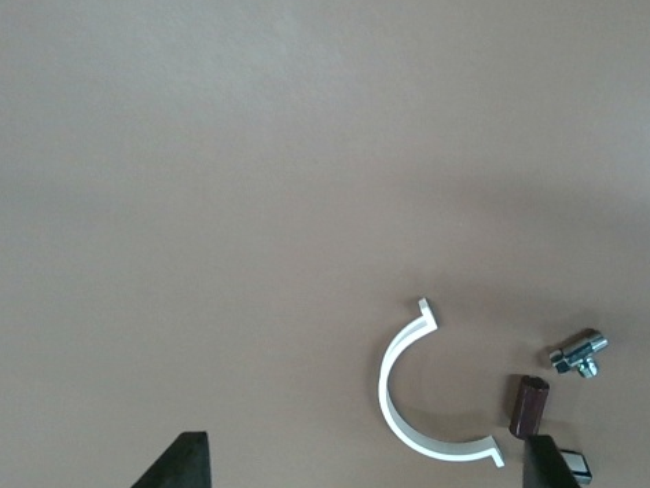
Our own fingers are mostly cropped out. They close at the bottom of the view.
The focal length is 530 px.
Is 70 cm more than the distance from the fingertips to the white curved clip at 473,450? Yes
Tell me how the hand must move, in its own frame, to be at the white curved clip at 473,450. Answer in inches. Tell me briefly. It's 3.5 in right, 6.8 in down and 15.5 in forward.
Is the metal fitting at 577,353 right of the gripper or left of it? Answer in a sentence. With the gripper as reference, the metal fitting at 577,353 sits to the right.
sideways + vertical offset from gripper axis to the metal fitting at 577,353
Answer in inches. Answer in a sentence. It's 7.5 in right and 2.5 in down in the gripper's frame.
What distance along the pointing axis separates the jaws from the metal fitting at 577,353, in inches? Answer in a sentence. Along the tool axis, the metal fitting at 577,353 sits beyond the tool tip by 14.6 in.
